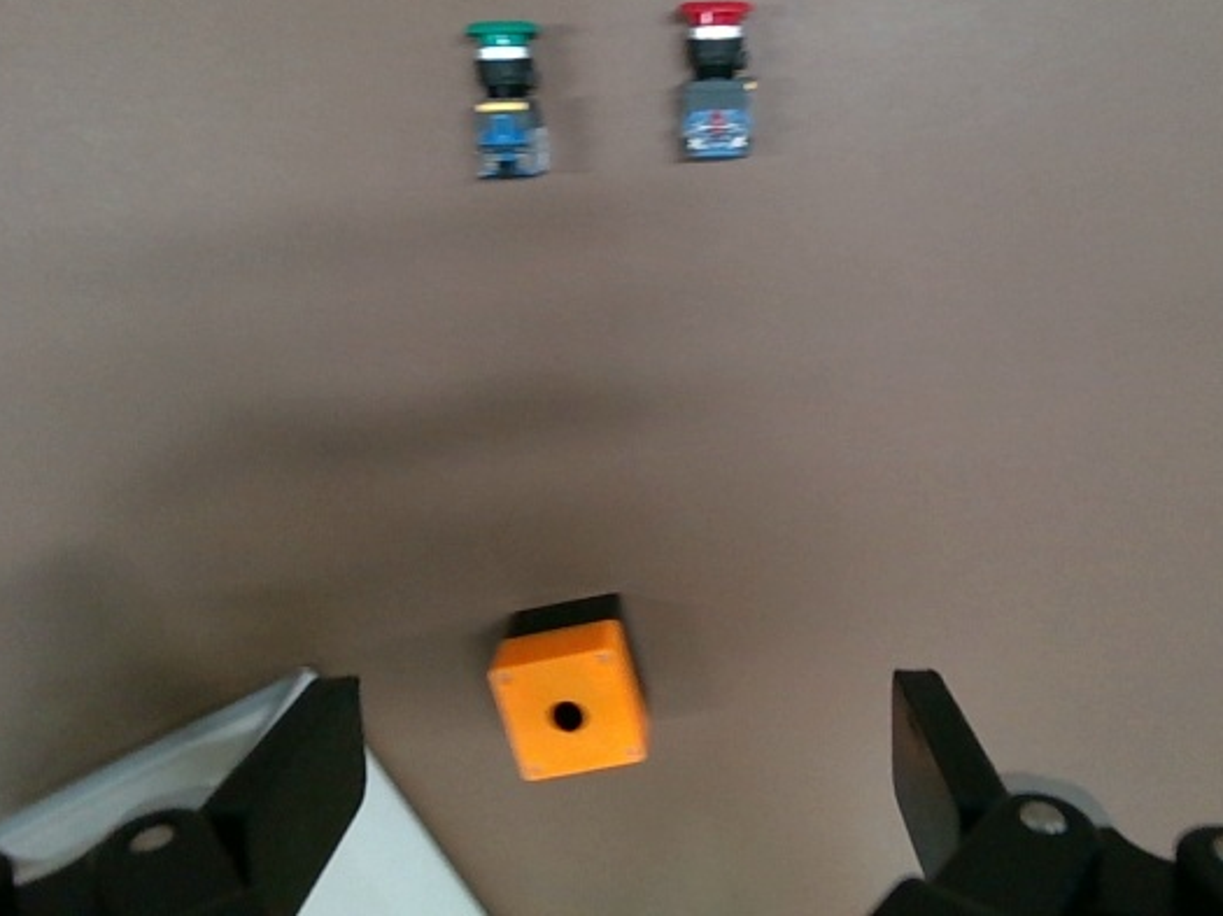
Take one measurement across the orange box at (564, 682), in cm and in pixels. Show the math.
Real size ≈ 9.8 cm
Opposite edges: (548, 607), (584, 770)
Size in pixels = √((584 - 548)² + (770 - 607)²) = 167 px
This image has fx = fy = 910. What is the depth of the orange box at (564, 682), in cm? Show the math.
Depth = focal length × real size / size in pixels = 910 × 9.8 / 167 = 53.4 cm
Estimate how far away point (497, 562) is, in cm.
56.6
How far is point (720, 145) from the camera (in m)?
0.468
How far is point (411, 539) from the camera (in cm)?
56.3
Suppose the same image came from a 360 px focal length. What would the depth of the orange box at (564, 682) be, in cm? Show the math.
Depth = focal length × real size / size in pixels = 360 × 9.8 / 167 = 21.1 cm
